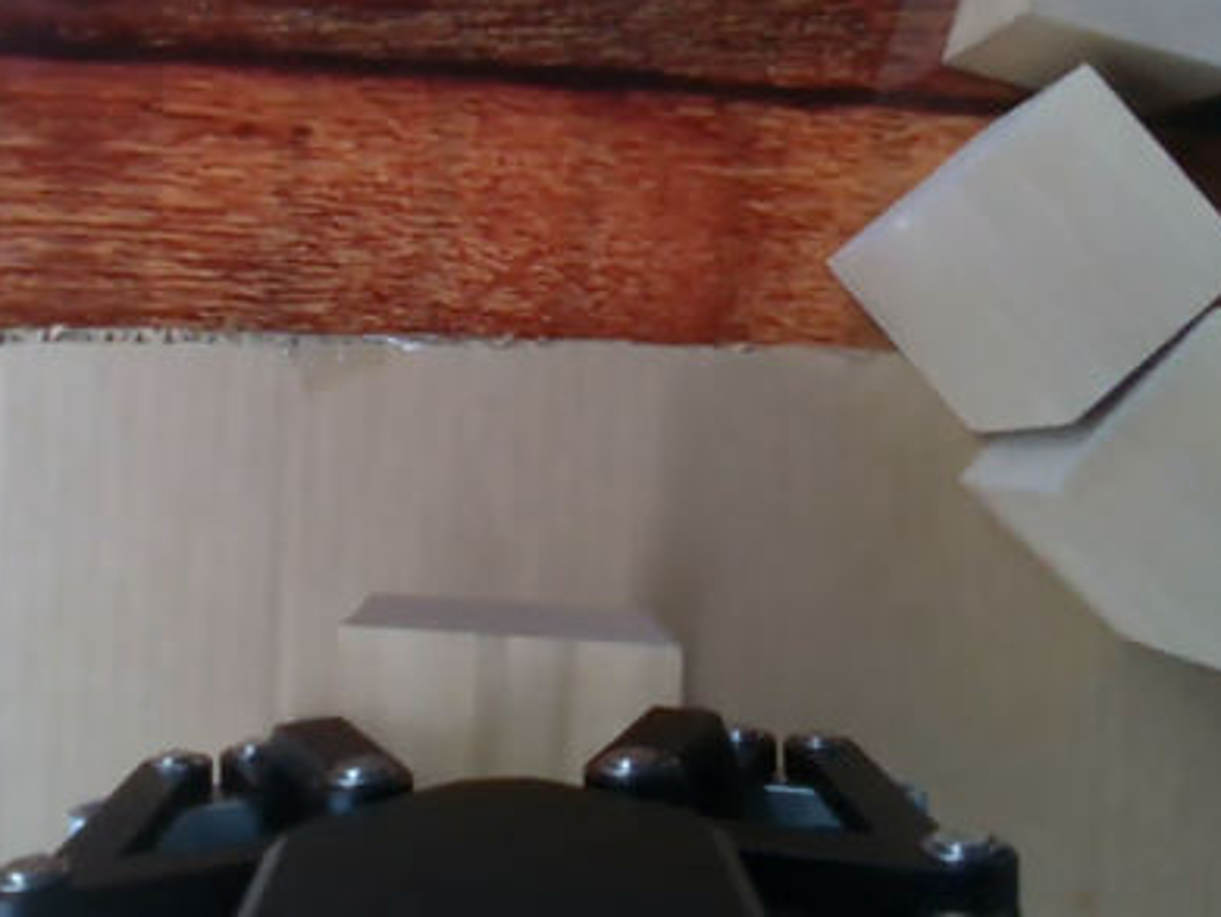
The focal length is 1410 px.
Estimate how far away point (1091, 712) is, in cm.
37.4
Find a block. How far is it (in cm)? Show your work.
Position in the image: (1047, 261)
Edges: (920, 368), (1167, 156)
Apparent span = sqrt((1167 - 920)^2 + (368 - 156)^2) = 326 px
Real span: about 7.9 cm
Distance from the camera = focal length * real span / apparent span = 1410 * 7.9 / 326 = 34.2 cm
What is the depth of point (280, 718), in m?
0.372
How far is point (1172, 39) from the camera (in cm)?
32.1
